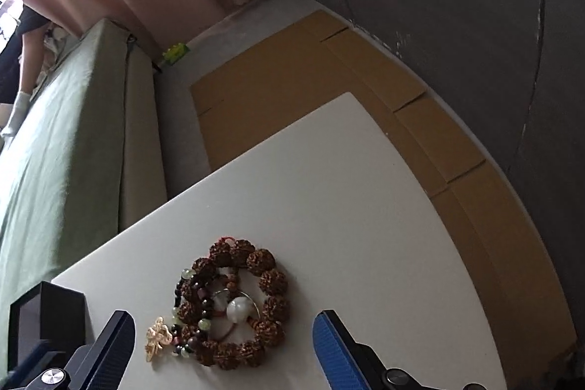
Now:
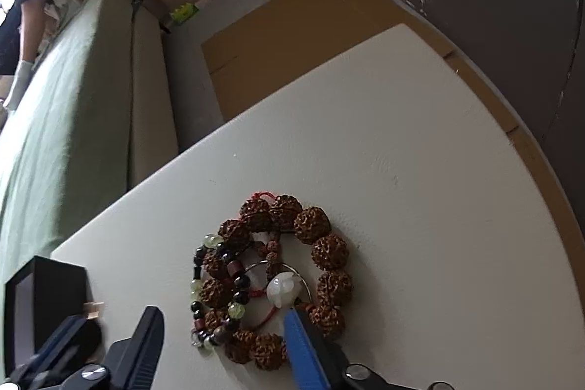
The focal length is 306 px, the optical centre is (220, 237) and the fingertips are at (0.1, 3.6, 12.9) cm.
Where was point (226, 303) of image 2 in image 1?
[197, 320]
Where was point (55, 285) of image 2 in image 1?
[58, 308]
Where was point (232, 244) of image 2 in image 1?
[202, 276]
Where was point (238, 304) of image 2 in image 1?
[205, 320]
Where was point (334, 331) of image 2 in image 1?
[273, 339]
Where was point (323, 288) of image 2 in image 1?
[265, 308]
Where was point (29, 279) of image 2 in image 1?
[35, 302]
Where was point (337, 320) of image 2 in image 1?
[275, 331]
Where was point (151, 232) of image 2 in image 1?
[140, 266]
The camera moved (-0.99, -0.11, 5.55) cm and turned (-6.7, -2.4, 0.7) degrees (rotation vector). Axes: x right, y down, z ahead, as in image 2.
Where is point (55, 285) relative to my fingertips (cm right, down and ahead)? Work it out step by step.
In image 1: (58, 308)
Lens distortion: too large to triangulate
Depth by eye ≈ 24.7 cm
Right of the camera ≈ -15.1 cm
Down from the camera ≈ 4.4 cm
Offset = (right, down, depth) - fingertips = (-15.1, 4.4, 24.7) - (0.1, 3.6, 12.9) = (-15.2, 0.8, 11.8) cm
Between the fingers? no
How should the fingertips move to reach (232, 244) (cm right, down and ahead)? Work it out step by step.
In image 1: (202, 276)
Lens distortion: small
Corrected for the turn = (202, 276) rotated by (6.7, 2.4, -0.7) degrees = (215, 240)
Disparity in x = 215 - 232 = -17 px
Pixels from centre = 215 - 220 = -5 px
Depth = (focal length · move right - pixels from centre · move ahead) / disparity = (306 · (-0.99) - (-5) · 5.55) / (-17) = (-302.94 - (-27.75)) / (-17) = -275.19 / (-17) = 16.2 cm
Right of the camera = (x - centre x) · depth / focal length = (232 - 220) · 16.2 / 306 = 0.6 cm
Down from the camera = (y - centre y) · depth / focal length = (244 - 237) · 16.2 / 306 = 0.4 cm
Offset = (right, down, depth) - fingertips = (0.6, 0.4, 16.2) - (0.1, 3.6, 12.9) = (0.5, -3.2, 3.3) cm
Between the fingers? no
